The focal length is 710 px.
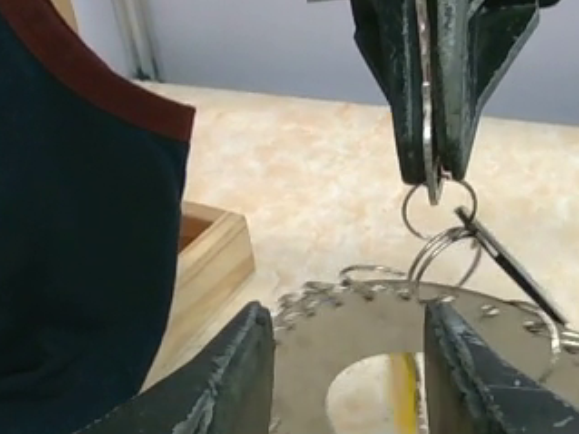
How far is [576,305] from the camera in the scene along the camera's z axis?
45.2 centimetres

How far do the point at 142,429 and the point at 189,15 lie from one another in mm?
849

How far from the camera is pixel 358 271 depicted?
1.683 ft

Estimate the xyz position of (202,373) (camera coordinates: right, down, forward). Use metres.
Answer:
(-0.013, 0.023, 0.105)

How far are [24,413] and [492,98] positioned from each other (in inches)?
22.86

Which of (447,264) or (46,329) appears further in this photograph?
(447,264)

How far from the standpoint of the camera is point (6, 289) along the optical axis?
0.331 meters

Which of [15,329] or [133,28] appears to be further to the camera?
[133,28]

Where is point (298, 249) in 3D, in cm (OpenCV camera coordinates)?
(0.8, 2.5, 54.4)

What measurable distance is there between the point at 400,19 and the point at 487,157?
1.637 ft

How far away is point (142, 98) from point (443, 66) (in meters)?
0.206

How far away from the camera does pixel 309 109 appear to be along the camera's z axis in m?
0.751

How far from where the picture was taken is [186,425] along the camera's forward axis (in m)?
0.085

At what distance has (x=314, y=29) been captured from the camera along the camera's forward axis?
0.813m

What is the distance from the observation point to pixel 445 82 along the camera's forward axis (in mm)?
146

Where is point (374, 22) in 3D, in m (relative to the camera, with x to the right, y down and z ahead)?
(0.023, -0.052, 0.191)

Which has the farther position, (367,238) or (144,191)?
(367,238)

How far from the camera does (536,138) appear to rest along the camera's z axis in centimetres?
63.9

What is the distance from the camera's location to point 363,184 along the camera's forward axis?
2.011 ft

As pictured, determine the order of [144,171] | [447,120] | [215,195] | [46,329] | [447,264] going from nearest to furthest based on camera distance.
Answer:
[447,120] → [144,171] → [46,329] → [447,264] → [215,195]

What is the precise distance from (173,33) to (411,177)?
0.806 meters

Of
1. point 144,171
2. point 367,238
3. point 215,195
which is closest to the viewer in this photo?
point 144,171

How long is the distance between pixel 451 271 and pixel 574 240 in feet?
0.323
